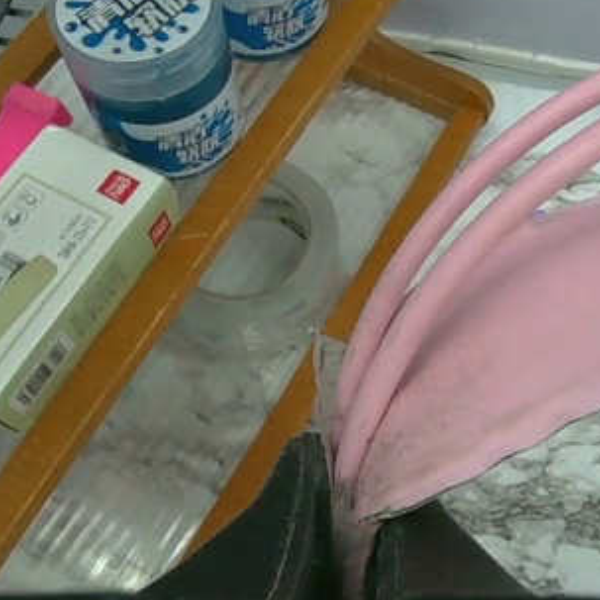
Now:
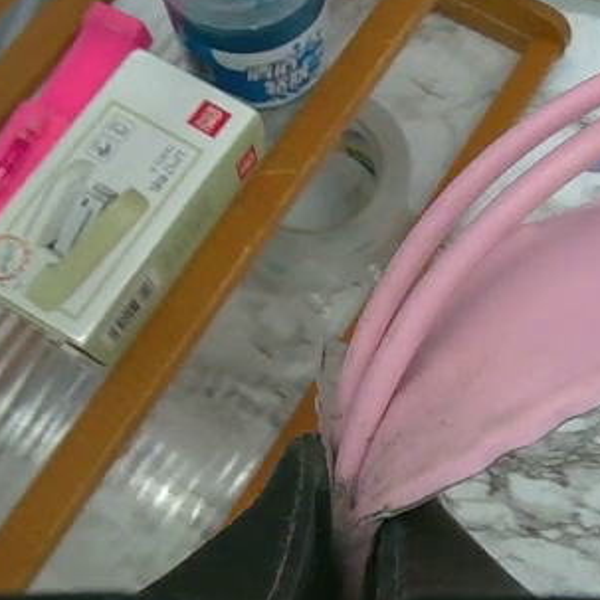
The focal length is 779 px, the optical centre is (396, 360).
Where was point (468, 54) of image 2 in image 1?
[397, 124]
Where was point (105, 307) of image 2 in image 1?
[12, 371]
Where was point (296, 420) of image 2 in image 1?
[233, 484]
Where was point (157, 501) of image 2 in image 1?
[93, 575]
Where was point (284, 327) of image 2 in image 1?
[222, 394]
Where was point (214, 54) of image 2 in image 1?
[124, 126]
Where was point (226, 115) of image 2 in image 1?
[135, 183]
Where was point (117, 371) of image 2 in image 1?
[30, 436]
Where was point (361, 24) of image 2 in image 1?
[273, 95]
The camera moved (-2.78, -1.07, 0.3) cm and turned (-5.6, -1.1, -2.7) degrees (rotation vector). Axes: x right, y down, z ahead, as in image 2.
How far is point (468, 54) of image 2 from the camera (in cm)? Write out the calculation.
Match in image 1: (397, 124)
Lens distortion: small
With the camera's turn undone = (397, 124) rotated by (5.6, 1.1, 2.7) degrees = (426, 39)
Shift in x = 426 − 468 = -42 px
Pixels from centre = 426 − 396 = 30 px
Depth = (focal length × move right − pixels from centre × move ahead) / shift = (779 × (-2.78) − 30 × 0.3) / (-42) = (-2165.62 − 9) / (-42) = -2174.62 / (-42) = 51.8 cm
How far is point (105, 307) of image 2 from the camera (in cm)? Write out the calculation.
Match in image 1: (12, 371)
Lens distortion: small
With the camera's turn undone = (12, 371) rotated by (5.6, 1.1, 2.7) degrees = (30, 277)
Shift in x = 30 − 105 = -75 px
Pixels from centre = 30 − 396 = -366 px
Depth = (focal length × move right − pixels from centre × move ahead) / shift = (779 × (-2.78) − (-366) × 0.3) / (-75) = (-2165.62 − (-109.8)) / (-75) = -2055.82 / (-75) = 27.4 cm
